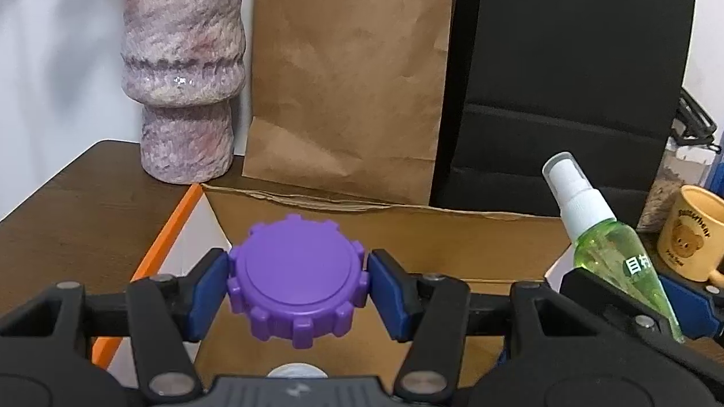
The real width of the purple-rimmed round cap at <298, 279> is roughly 0.05 m.
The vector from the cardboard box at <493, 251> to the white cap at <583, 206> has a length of 0.18 m.
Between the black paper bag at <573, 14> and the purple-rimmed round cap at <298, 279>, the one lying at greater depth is the black paper bag.
